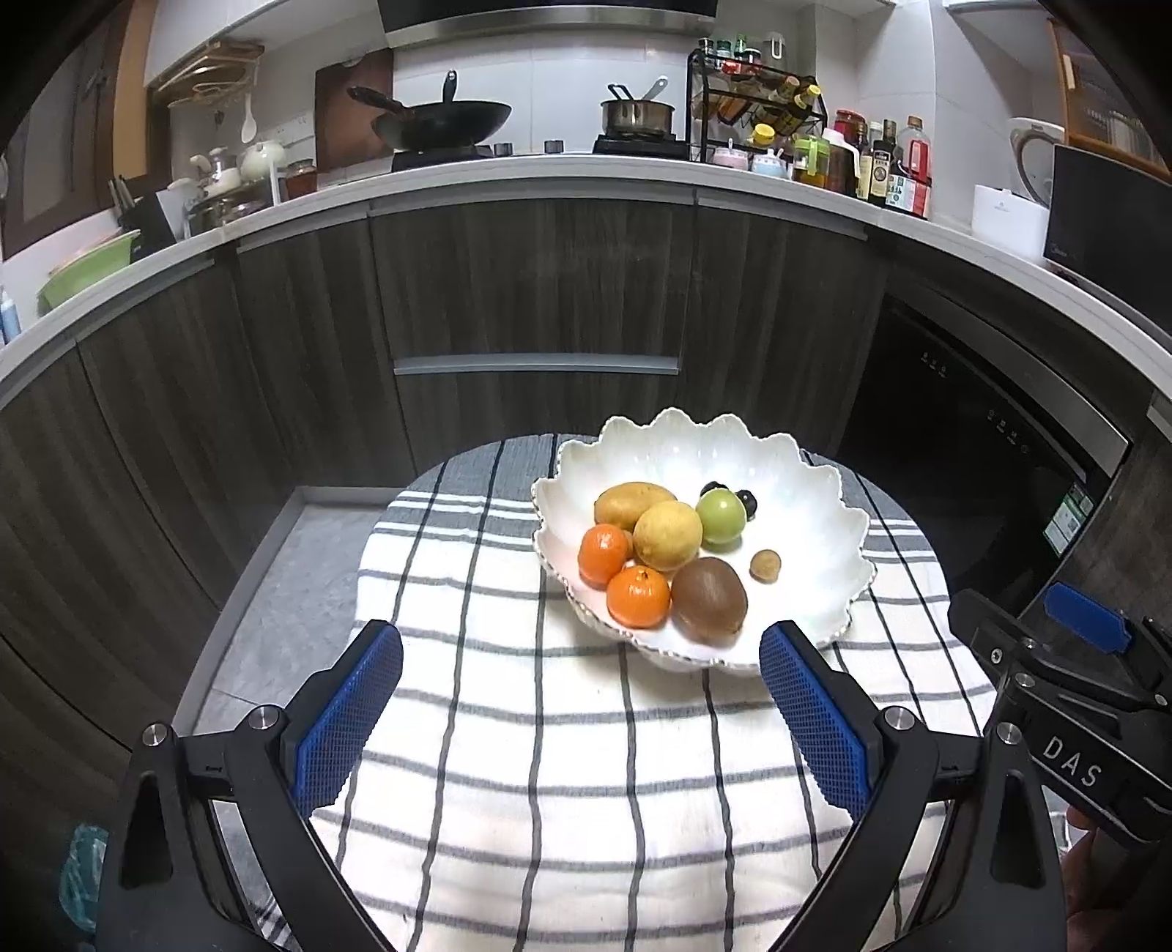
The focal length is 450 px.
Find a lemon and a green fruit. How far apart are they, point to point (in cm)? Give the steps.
Lemon: pixel (667, 535), depth ≈ 34.0 cm
Green fruit: pixel (720, 515), depth ≈ 36.9 cm
Gap across the image ≈ 5.4 cm
Depth gap = 36.9 - 34.0 = 2.9 cm
Total distance = sqrt(gap across the image^2 + depth gap^2) = sqrt(5.4^2 + 2.9^2) = 6.1 cm
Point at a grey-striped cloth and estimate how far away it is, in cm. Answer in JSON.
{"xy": [572, 770], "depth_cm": 25.2}
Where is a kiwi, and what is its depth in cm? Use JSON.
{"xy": [709, 599], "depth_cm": 29.8}
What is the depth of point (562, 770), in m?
0.251
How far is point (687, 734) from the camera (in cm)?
27.0
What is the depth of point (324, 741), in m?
0.064
